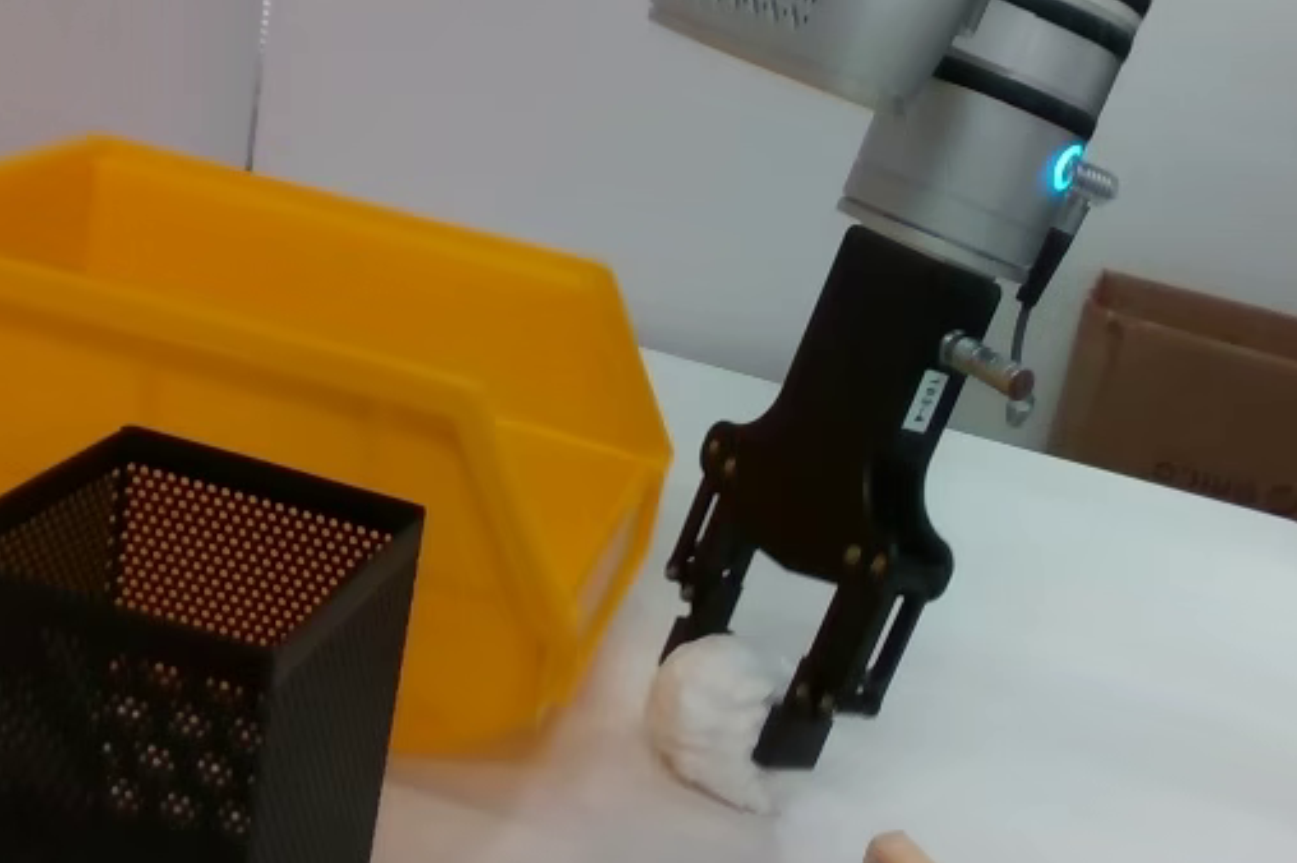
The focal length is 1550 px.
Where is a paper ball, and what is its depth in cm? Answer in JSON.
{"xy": [700, 728], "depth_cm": 45.7}
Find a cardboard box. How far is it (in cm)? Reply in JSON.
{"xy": [1224, 407], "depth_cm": 255.5}
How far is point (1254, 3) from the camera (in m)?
2.590
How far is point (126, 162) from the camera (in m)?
0.538
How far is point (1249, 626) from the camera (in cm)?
66.2
